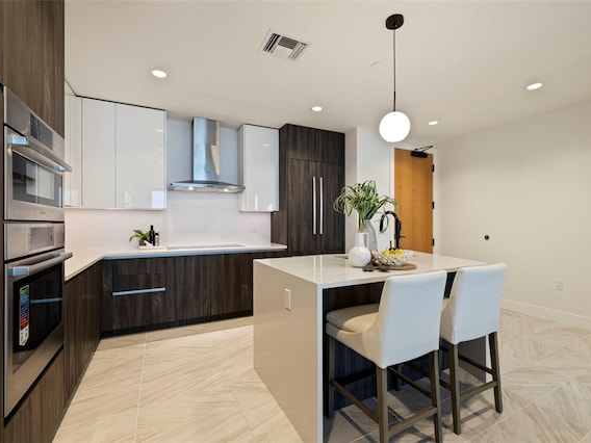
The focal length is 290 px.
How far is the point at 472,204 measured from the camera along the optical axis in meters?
4.31

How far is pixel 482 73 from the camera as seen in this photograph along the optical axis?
2488mm

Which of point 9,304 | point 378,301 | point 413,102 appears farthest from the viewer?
point 413,102

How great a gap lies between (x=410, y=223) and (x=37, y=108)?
456 centimetres

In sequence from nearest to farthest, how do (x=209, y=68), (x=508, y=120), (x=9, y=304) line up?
(x=9, y=304)
(x=209, y=68)
(x=508, y=120)

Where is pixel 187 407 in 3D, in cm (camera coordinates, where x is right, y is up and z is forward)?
(-70, -121, 189)

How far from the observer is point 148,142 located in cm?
331

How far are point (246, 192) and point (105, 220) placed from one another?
1654 millimetres

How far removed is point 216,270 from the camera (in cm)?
339

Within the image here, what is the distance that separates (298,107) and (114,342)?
309 cm

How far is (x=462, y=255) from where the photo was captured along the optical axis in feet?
14.7

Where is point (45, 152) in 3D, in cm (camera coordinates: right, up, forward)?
(-108, 30, 128)

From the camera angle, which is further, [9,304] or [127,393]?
[127,393]

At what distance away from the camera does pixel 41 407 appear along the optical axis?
53.3 inches

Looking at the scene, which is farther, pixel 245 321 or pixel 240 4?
pixel 245 321

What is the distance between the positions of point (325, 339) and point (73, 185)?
9.61ft

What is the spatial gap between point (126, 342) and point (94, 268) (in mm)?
874

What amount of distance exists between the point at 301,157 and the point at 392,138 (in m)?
1.93

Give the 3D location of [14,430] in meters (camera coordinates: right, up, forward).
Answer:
(-1.03, -0.77, 1.09)

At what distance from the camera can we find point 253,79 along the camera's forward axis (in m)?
2.64

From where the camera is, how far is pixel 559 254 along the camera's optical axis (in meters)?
3.35

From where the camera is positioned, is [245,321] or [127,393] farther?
[245,321]

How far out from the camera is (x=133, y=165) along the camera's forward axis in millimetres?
3253
